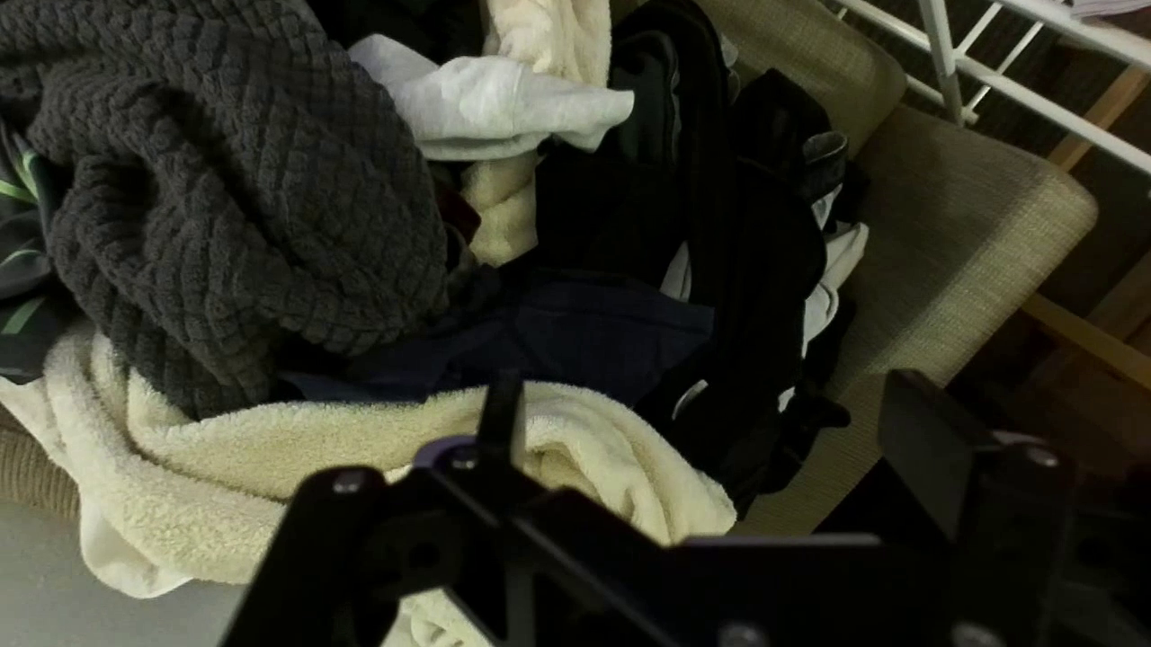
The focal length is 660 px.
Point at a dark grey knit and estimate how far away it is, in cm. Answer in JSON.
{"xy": [245, 232], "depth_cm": 33.5}
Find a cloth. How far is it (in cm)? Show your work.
Location: (481, 109)
Endpoints: (476, 159), (494, 56)
Span in the image = √((494 - 476)² + (159 - 56)²) = 105 px
Real span ≈ 7.0 cm
Distance = focal length · real span / span in the image = 660 · 7.0 / 105 = 44.0 cm
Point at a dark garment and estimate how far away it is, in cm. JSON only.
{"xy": [38, 306], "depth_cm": 36.5}
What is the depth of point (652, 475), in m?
0.476
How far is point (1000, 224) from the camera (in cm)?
64.5
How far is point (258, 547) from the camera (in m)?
0.350
